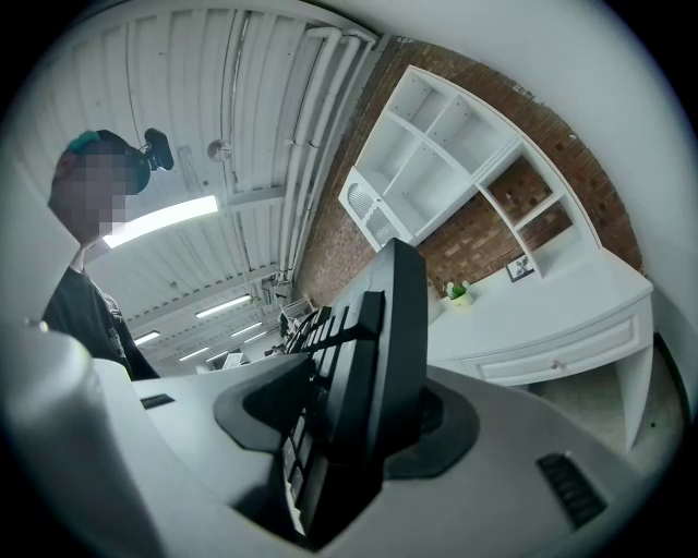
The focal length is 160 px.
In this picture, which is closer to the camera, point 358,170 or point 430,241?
point 358,170

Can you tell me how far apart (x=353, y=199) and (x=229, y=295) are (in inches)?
152.46

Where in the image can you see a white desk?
(566, 317)

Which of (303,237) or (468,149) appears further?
(303,237)

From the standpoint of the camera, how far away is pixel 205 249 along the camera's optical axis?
2.070m

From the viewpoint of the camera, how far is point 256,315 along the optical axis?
14.936ft

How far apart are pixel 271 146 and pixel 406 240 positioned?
1726 mm

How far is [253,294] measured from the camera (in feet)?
13.757

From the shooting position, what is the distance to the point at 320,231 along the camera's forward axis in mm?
2336

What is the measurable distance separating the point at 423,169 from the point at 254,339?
564.6 centimetres

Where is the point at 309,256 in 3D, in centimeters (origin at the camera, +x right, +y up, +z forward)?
(-71.3, 36.1, 294.1)

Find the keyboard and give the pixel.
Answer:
[385,326]

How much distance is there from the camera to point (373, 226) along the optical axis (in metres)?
1.094

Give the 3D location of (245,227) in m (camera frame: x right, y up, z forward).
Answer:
(-1.567, 0.755, 2.242)

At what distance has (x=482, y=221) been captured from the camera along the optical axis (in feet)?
2.613

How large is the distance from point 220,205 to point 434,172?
2014 mm

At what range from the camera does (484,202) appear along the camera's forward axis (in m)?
0.747

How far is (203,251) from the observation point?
207.4 cm

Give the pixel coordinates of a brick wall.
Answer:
[594,201]

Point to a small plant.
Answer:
(457, 291)
